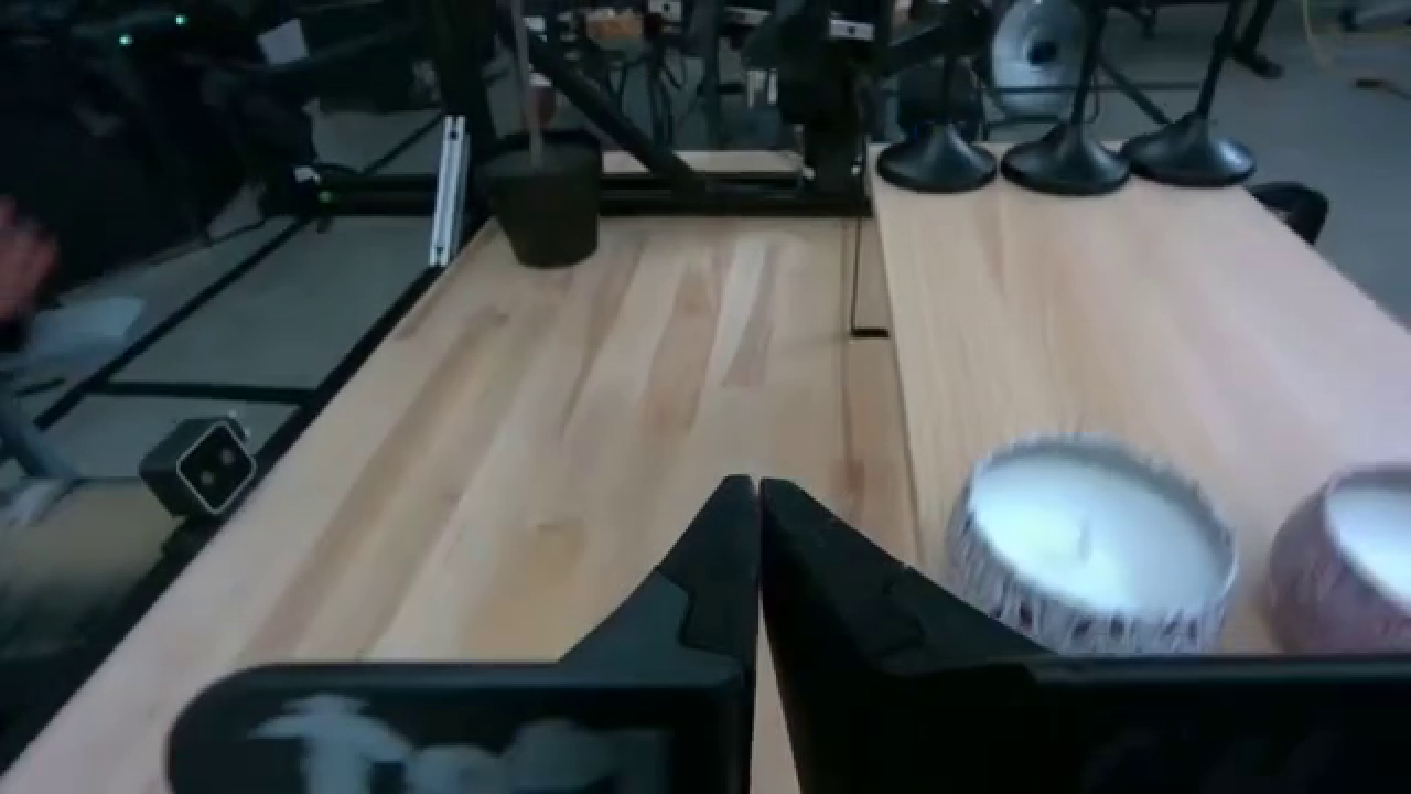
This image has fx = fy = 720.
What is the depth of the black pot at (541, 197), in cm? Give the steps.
Actual size ≈ 9.5 cm
Edges: (488, 198), (598, 198)
Apparent size = 598 - 488 = 110 px
Depth = focal length × actual size / apparent size = 720 × 9.5 / 110 = 62.2 cm
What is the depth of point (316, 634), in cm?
37.2
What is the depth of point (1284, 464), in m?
0.227
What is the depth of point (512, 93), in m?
0.702
